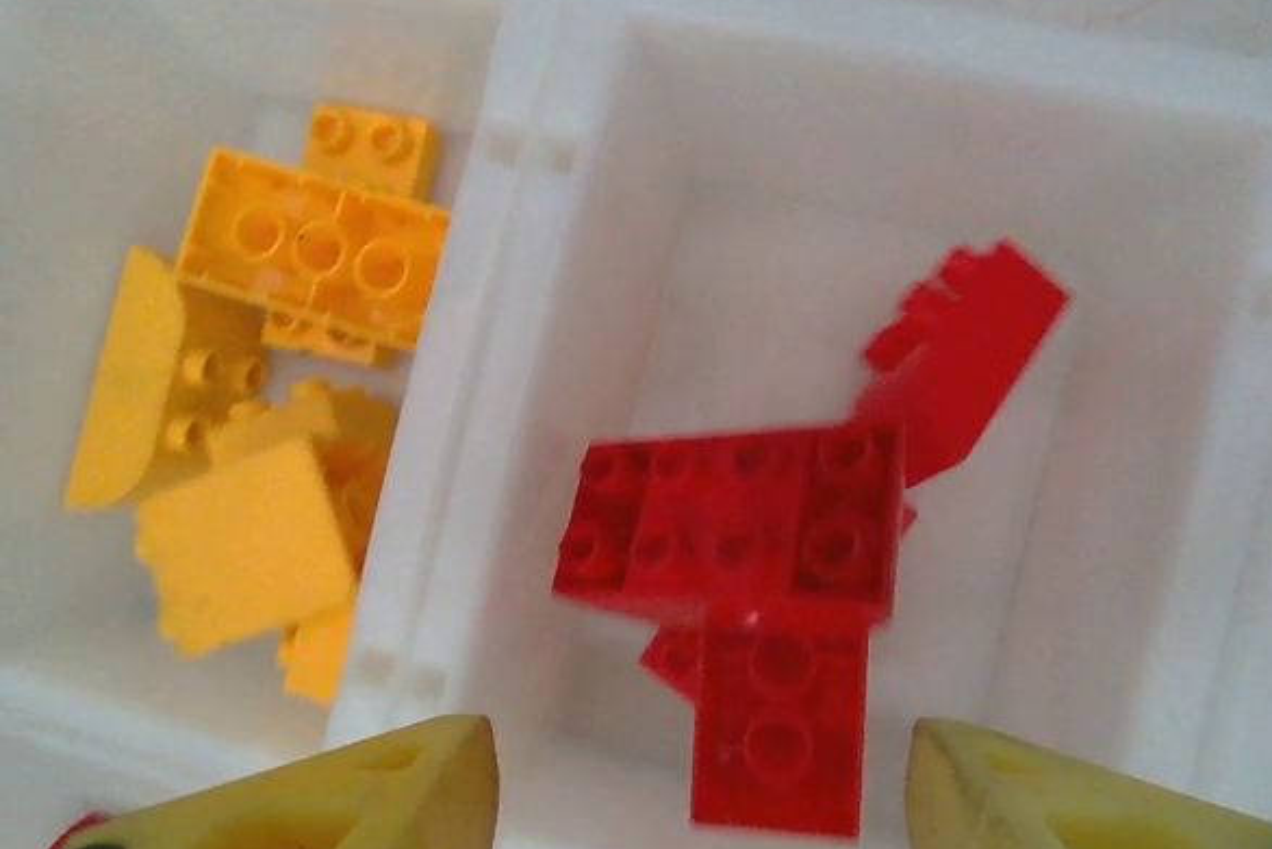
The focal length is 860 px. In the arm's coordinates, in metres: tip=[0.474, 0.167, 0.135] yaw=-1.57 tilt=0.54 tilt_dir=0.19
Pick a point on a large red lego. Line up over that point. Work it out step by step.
Large red lego: at (749, 528)
Where the gripper would land: (740, 656)
Error right in the picture ≈ 0.003 m
Error up in the picture ≈ 0.025 m
Picture right, in the arm's axes = (cos(yaw), sin(yaw)) = (cos(-1.57), sin(-1.57)) = (0.001, -1.000)
Picture up, in the arm's axes = (-sin(yaw), cos(yaw)) = (1.000, 0.001)
Move = error right × picture right + error up × picture up = 0.003 × (0.001, -1.000) + 0.025 × (1.000, 0.001) = (0.025, -0.003) m
Goal = tip + move = (0.474, 0.167) + (0.025, -0.003) = (0.499, 0.164) m
Length of the move = √(0.025² + (-0.003)²) = 0.025 m
Lined up before the move (within 0.02 m)? 0.025 ≥ 0.02, so no
